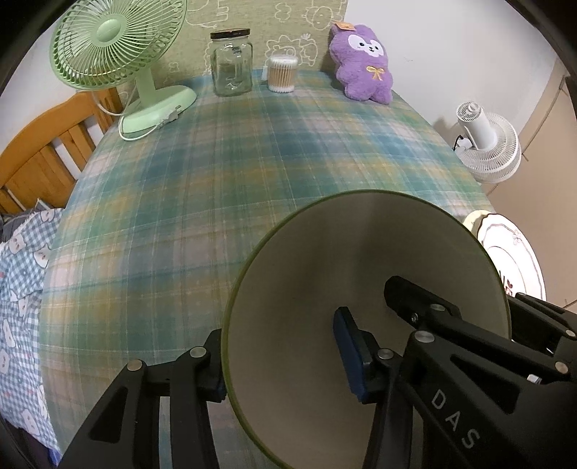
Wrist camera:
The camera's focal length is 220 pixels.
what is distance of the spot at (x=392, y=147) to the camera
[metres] It's roughly 0.293 metres from the lens.
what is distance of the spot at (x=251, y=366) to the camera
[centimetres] Approximately 7.6 centimetres.
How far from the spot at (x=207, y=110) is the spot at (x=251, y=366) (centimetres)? It comes to 39.1 centimetres.
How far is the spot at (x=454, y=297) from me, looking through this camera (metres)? Somewhere near 0.094 metres.
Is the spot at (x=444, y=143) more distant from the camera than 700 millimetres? No.
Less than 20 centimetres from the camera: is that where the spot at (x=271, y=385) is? Yes.
